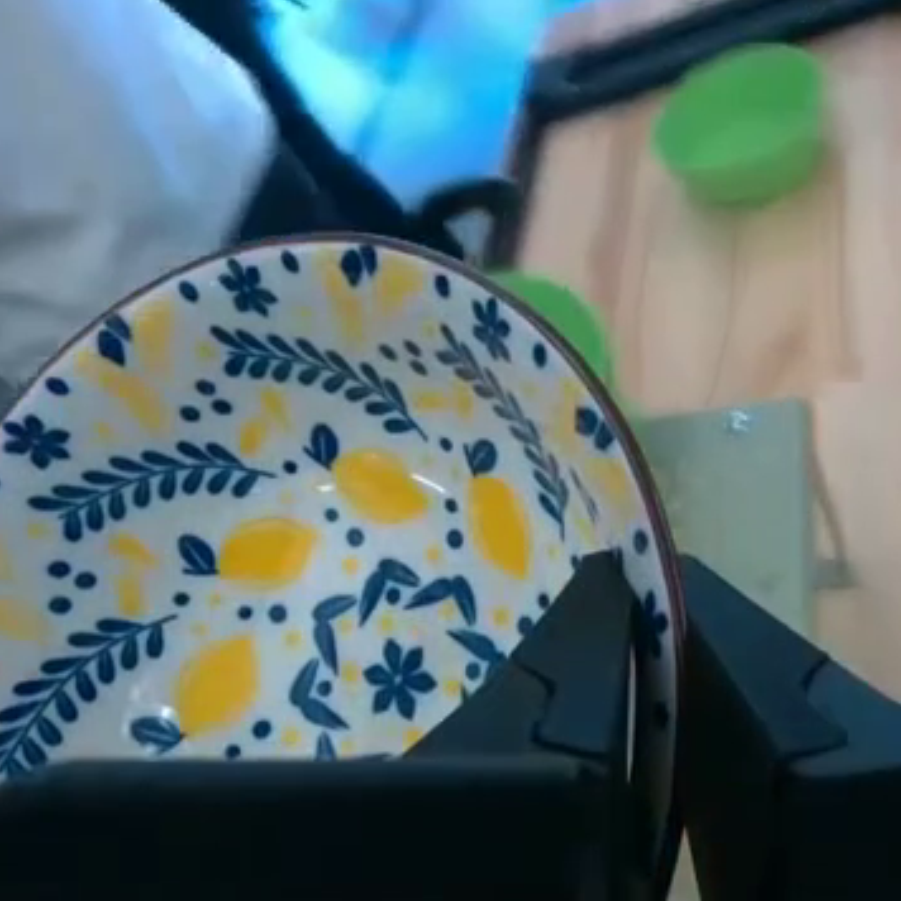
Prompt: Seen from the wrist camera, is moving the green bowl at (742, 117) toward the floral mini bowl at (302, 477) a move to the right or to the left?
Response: Left.

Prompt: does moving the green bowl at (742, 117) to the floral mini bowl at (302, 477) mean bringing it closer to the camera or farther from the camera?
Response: Closer.

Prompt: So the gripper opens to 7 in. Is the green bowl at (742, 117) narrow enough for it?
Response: Yes.

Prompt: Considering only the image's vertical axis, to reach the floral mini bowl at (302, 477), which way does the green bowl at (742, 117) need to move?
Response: Down.

